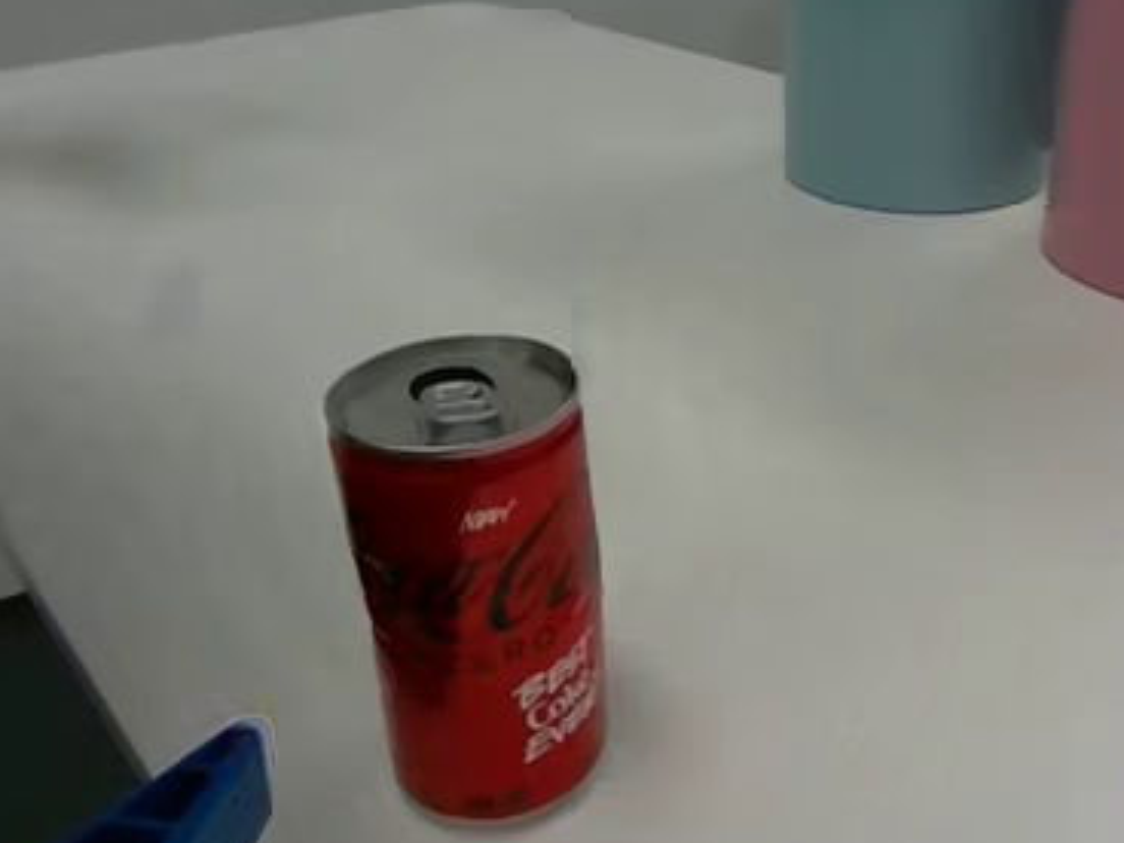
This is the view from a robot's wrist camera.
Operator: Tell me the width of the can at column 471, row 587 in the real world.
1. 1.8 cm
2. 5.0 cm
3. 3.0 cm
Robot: 2.
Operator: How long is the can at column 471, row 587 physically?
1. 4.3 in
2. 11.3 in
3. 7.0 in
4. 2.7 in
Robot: 1.
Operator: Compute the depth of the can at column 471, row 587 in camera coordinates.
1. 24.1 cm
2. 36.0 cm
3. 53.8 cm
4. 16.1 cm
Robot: 1.
